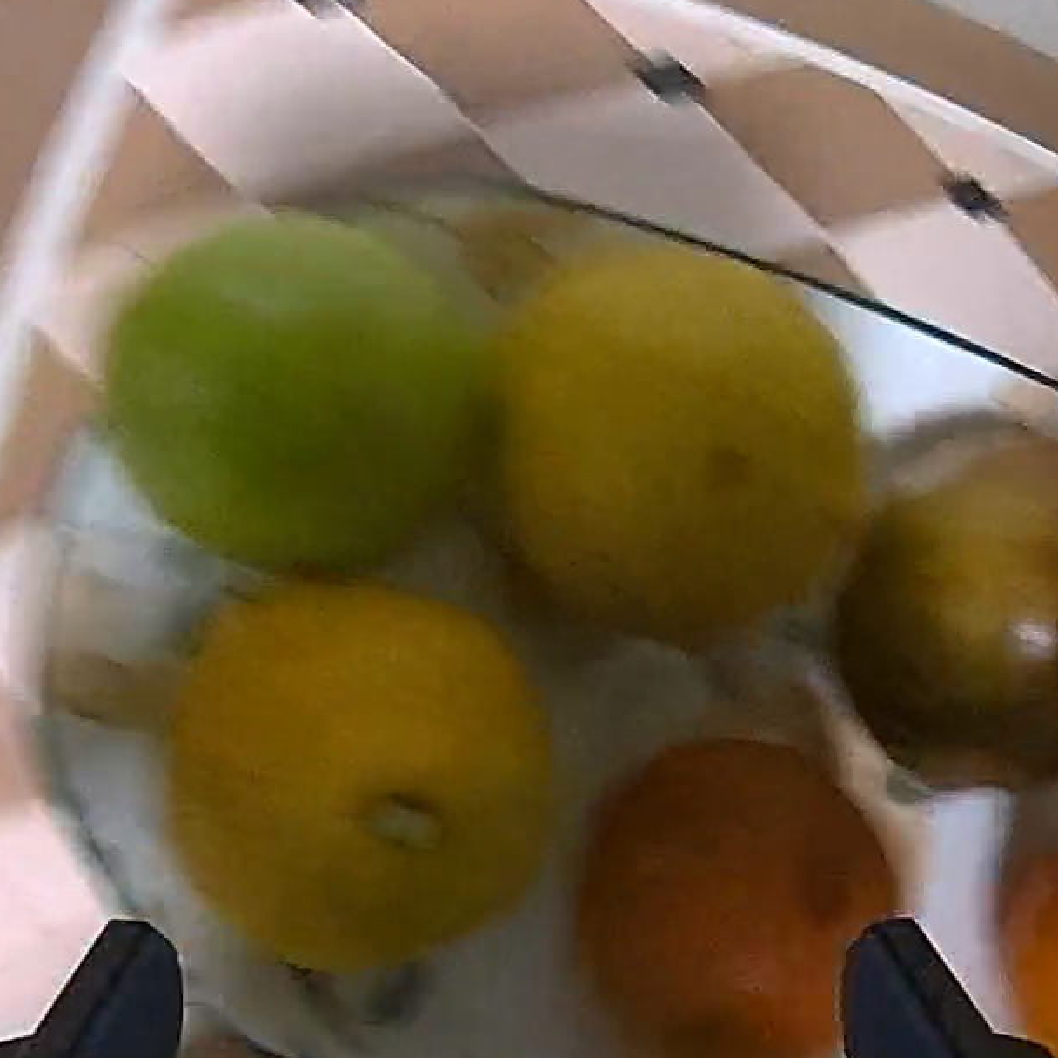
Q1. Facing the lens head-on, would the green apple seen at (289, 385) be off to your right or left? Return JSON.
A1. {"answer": "right"}

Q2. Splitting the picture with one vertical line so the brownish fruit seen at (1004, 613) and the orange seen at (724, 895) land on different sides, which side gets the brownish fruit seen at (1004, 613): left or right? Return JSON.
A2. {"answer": "right"}

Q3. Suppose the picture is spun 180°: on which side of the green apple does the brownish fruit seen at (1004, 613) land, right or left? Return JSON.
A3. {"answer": "left"}

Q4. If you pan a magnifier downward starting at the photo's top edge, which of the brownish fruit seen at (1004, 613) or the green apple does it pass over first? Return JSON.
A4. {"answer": "the green apple"}

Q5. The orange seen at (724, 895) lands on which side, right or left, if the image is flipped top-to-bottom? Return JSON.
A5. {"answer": "right"}

